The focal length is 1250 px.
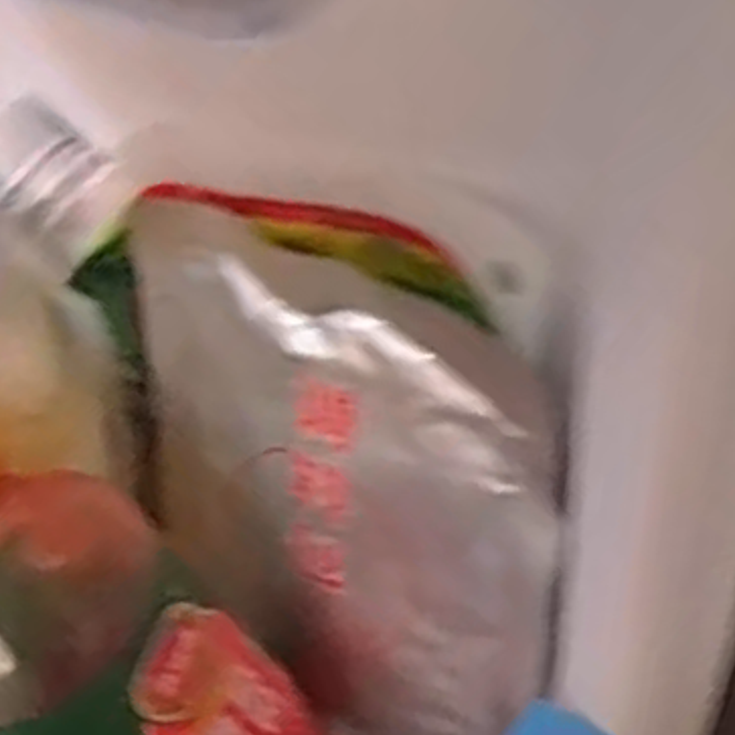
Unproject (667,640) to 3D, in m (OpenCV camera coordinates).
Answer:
(0.062, 0.057, 0.257)

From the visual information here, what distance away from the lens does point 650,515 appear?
223 millimetres

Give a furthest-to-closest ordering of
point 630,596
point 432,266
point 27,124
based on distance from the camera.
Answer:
point 27,124 > point 432,266 > point 630,596

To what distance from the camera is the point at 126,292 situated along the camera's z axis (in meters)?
0.315

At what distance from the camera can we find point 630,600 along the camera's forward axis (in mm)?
240

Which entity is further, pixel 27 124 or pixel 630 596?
pixel 27 124

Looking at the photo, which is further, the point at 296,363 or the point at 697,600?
the point at 296,363

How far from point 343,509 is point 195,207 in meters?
0.077

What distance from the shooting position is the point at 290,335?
0.914ft

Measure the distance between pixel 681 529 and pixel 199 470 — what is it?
14.0 cm

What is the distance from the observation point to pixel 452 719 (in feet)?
0.977

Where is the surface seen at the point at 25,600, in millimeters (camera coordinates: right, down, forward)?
(-78, 53, 284)

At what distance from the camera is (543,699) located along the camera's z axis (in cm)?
25.6

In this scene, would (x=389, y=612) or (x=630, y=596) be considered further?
(x=389, y=612)

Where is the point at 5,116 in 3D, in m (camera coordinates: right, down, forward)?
(-0.085, -0.058, 0.301)

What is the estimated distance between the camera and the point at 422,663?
0.295 m

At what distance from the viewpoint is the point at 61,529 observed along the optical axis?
0.896 ft

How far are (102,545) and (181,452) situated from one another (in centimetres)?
4.8

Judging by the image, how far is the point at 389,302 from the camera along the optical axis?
26.3cm

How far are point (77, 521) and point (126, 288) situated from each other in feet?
0.214

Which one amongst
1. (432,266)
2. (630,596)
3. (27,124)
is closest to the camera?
(630,596)
